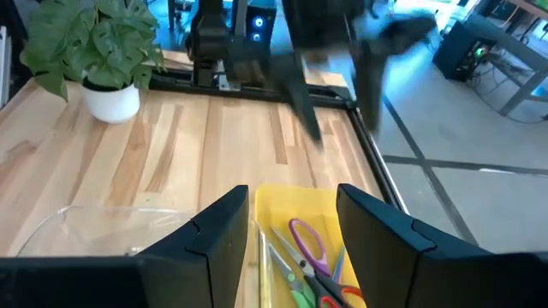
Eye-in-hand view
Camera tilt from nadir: 45°
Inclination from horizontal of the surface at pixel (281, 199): 80°
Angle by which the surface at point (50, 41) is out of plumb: 27°
